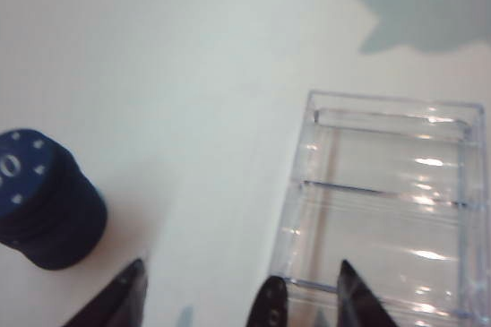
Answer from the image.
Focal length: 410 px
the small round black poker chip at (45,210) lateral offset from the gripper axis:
Left 0.078 m
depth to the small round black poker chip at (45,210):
0.151 m
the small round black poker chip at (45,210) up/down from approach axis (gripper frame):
Down 0.026 m
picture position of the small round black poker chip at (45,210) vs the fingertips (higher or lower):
Higher
